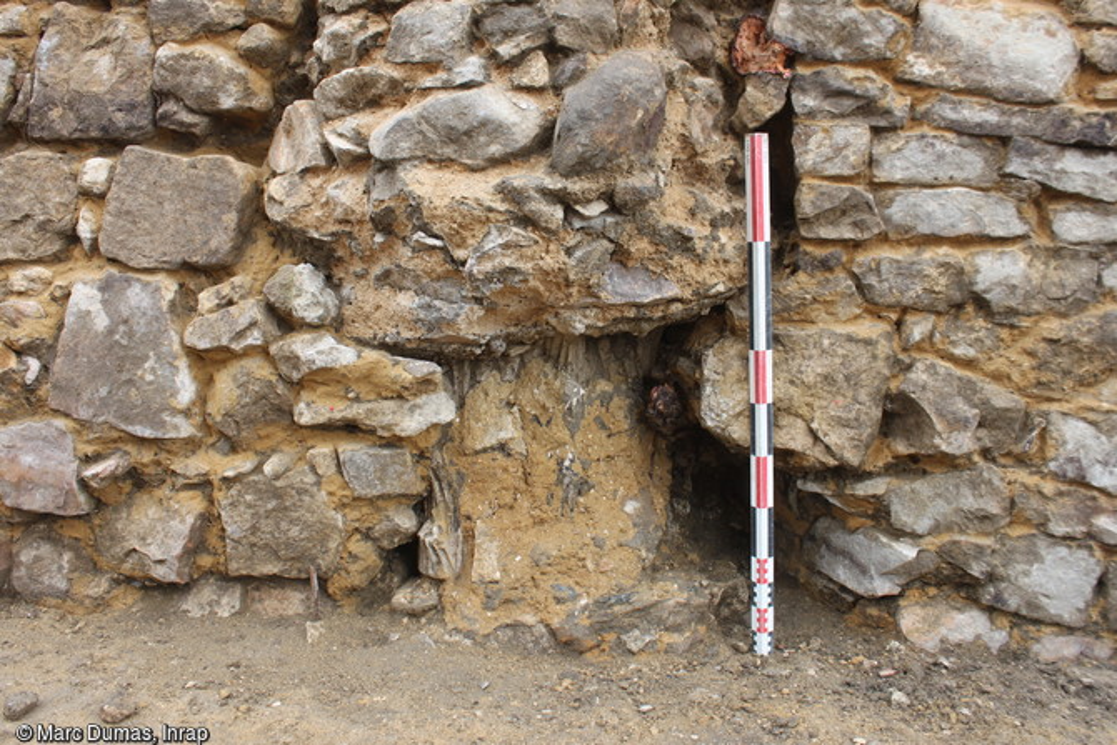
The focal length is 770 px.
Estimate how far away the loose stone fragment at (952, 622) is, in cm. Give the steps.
Edges: (900, 632), (1005, 630)
Real size ≈ 36.3 cm
Size in the image = √((1005 − 900)² + (632 − 630)²) = 105 px
Depth = focal length × real size / size in the image = 770 × 36.3 / 105 = 266.2 cm
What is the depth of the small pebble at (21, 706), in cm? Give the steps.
Edges: (3, 704), (39, 704)
Real size ≈ 10.5 cm
Size in the image = 39 − 3 = 36 px
Depth = focal length × real size / size in the image = 770 × 10.5 / 36 = 224.6 cm
